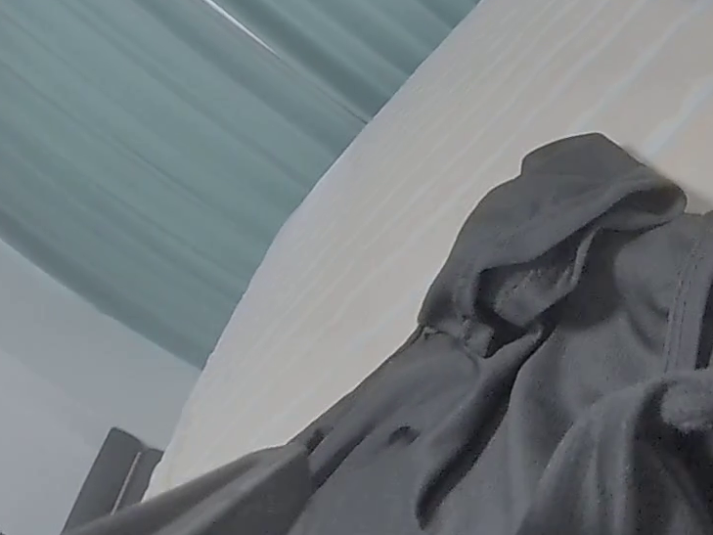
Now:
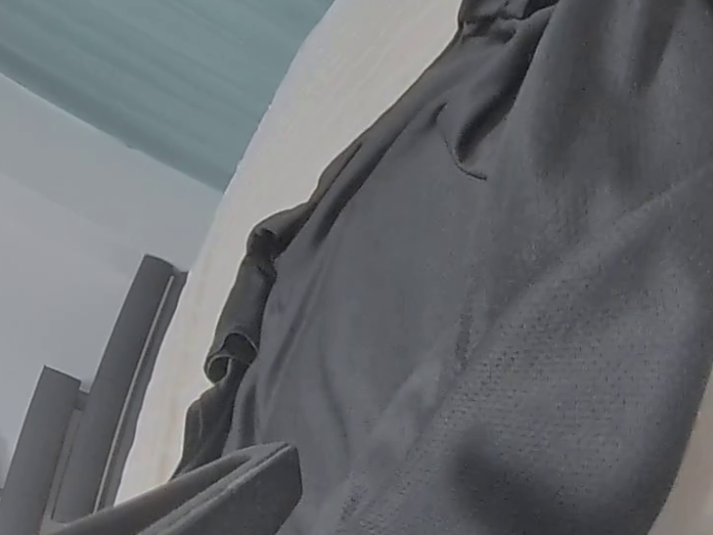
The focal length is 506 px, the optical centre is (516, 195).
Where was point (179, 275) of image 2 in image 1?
[148, 452]
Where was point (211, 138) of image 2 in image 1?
[186, 313]
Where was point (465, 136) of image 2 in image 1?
[426, 495]
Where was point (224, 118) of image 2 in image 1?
[200, 293]
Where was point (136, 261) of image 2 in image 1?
[102, 433]
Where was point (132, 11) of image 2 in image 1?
[113, 179]
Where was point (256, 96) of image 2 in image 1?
[234, 273]
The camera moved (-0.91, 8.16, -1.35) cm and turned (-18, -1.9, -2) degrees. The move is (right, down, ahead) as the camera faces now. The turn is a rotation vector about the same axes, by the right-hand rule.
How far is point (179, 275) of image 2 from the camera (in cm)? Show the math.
Same point in image 1: (148, 452)
Lens distortion: too large to triangulate
Estimated depth ~ 206.0 cm
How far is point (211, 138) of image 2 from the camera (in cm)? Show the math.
Same point in image 1: (186, 313)
Lens distortion: too large to triangulate
Estimated depth ~ 211.6 cm
